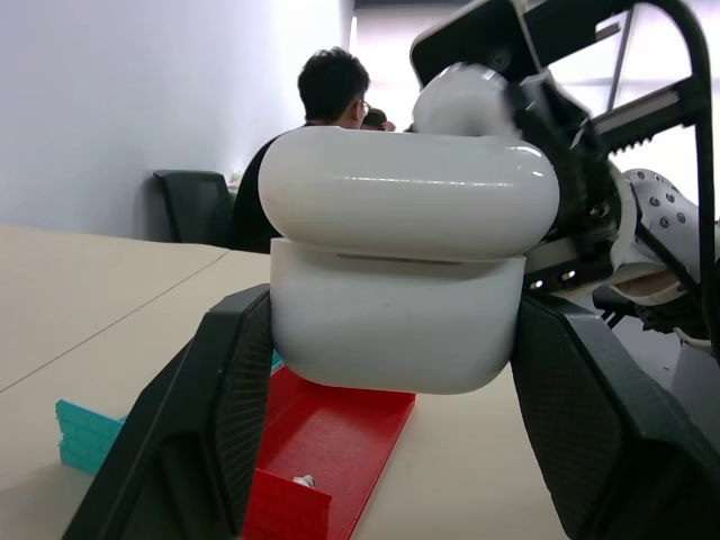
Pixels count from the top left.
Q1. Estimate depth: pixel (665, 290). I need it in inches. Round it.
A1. Around 9 inches

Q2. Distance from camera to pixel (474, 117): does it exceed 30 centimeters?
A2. No

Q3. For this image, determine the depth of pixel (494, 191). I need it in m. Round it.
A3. Around 0.07 meters

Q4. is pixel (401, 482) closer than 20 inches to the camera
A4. Yes

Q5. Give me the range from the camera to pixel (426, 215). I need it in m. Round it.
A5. Around 0.08 meters

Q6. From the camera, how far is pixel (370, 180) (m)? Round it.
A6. Around 0.08 meters

